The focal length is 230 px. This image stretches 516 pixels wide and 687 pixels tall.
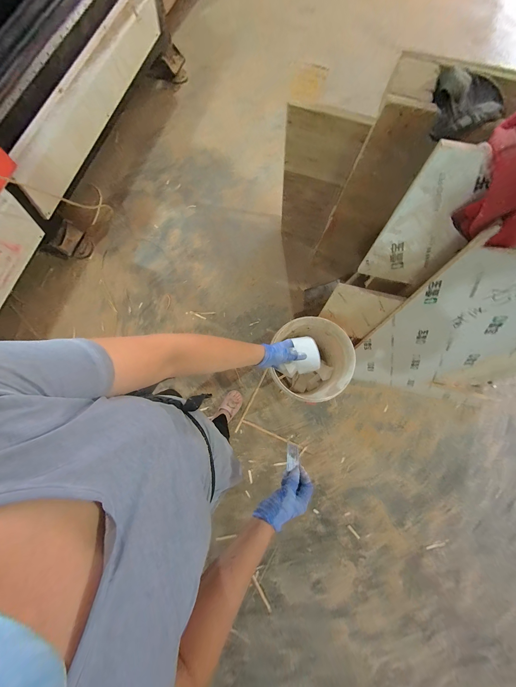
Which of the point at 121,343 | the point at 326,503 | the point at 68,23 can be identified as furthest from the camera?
the point at 68,23

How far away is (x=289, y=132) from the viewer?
0.741m

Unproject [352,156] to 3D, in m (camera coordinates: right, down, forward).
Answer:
(0.333, -0.661, 0.809)

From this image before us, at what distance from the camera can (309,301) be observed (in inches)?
55.35

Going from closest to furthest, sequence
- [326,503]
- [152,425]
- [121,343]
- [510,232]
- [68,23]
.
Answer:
[152,425] < [121,343] < [510,232] < [326,503] < [68,23]

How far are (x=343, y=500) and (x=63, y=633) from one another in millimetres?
1296

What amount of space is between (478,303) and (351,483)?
99.0 cm

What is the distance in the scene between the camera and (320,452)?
1228mm

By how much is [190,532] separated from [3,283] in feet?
5.895

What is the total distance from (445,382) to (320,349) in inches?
27.96

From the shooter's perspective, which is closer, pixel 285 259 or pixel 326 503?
pixel 326 503

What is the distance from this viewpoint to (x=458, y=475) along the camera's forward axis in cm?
114.7

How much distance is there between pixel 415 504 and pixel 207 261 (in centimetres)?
177.0

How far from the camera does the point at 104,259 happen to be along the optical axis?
62.15 inches

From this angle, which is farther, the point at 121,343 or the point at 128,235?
the point at 128,235

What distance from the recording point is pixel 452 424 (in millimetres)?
1211

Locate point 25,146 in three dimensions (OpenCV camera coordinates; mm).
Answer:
(-1373, -1167, 1351)

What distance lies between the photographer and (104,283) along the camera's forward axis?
1.530m

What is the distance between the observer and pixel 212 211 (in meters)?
1.590

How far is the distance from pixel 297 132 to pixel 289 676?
6.830 ft

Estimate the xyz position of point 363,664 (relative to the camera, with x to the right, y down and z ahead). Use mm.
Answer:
(417, 1274, 906)

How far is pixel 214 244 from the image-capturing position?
149.8 centimetres

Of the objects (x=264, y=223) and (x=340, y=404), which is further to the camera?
(x=264, y=223)
